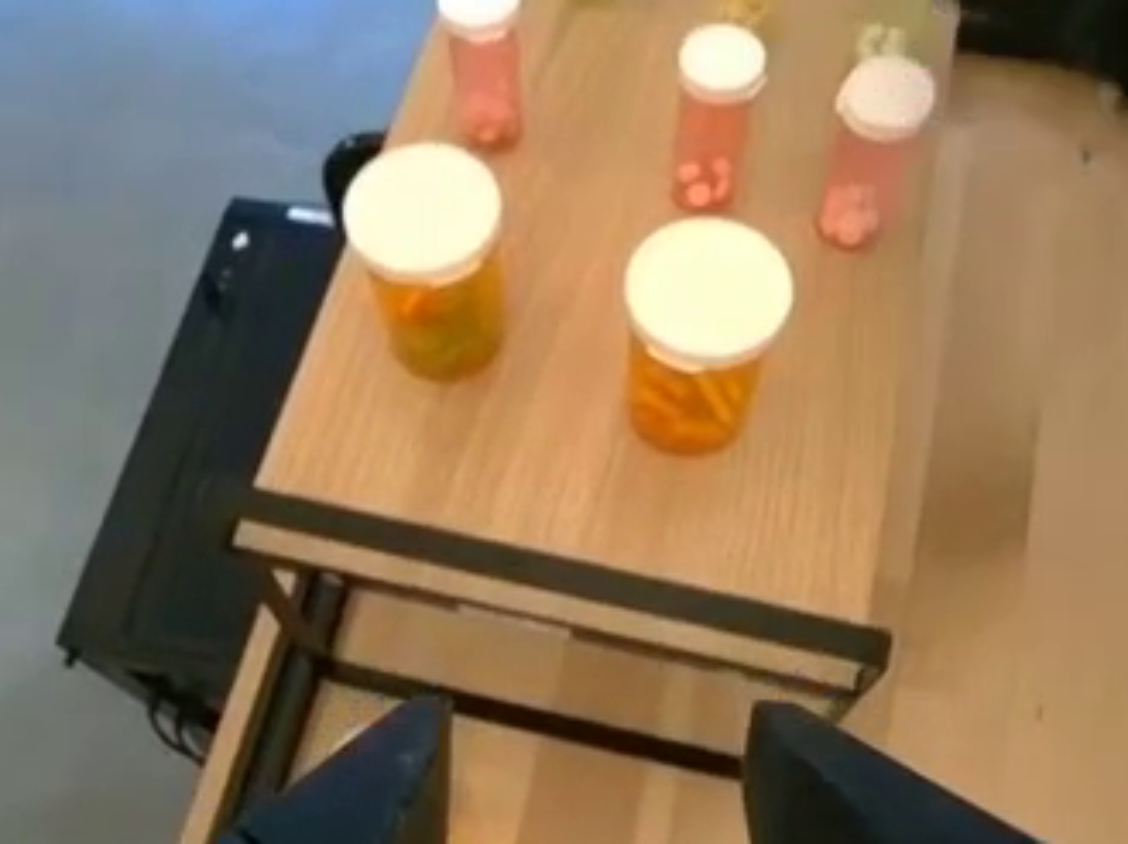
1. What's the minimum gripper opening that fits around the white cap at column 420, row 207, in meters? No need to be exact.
approx. 0.05 m
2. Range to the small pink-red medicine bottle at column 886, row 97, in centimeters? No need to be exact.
approx. 34 cm
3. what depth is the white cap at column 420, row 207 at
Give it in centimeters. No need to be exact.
approx. 33 cm
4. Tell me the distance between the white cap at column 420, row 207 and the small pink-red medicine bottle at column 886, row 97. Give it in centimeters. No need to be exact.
approx. 15 cm
